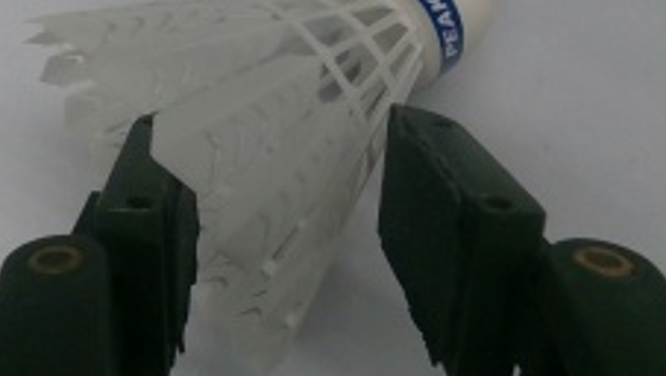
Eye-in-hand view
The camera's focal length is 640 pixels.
- the shuttlecock seen at x=280, y=104 distance from lens (cm): 8.7
- the surface at x=112, y=127 range from camera (cm): 10.0
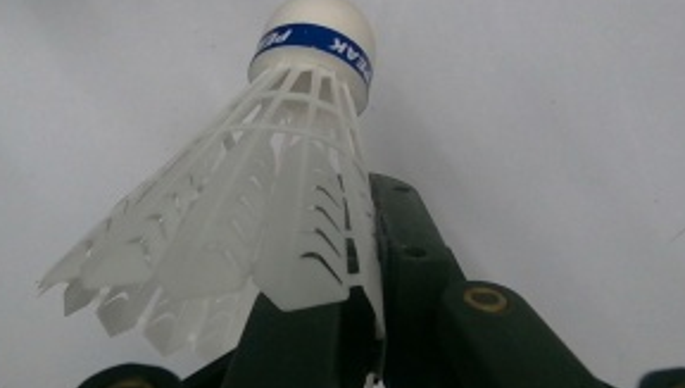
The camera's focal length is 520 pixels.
- the surface at x=291, y=251 distance from lens (cm): 7.4
- the surface at x=205, y=89 range from camera (cm): 18.5
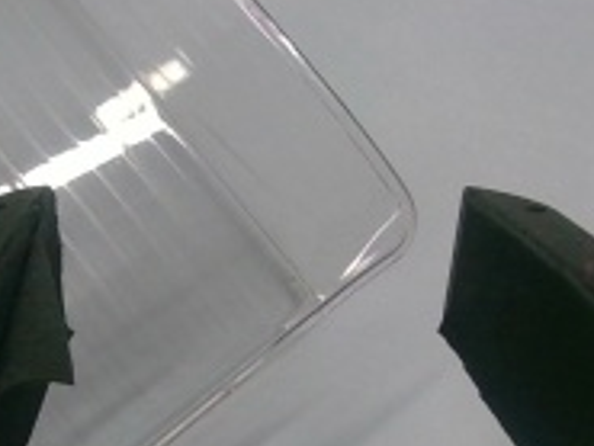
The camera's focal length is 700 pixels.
- the bin seen at x=264, y=171 distance from lens (cm): 22.8
- the surface at x=219, y=49 range from camera (cm): 23.8
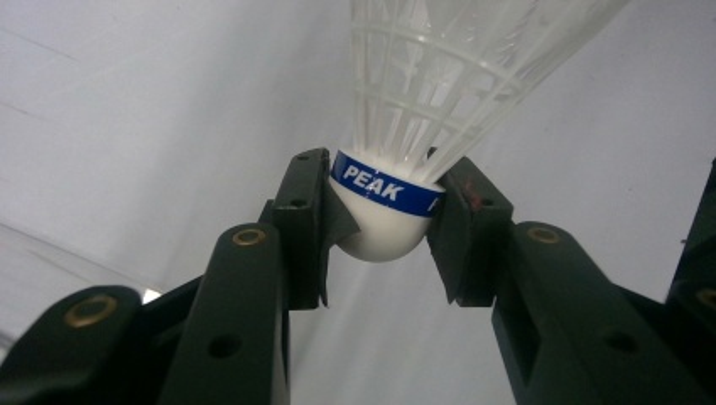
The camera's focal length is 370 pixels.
- the white plastic shuttlecock seen at x=397, y=194 distance from lens (cm): 9.4
- the surface at x=688, y=257 range from camera (cm): 16.6
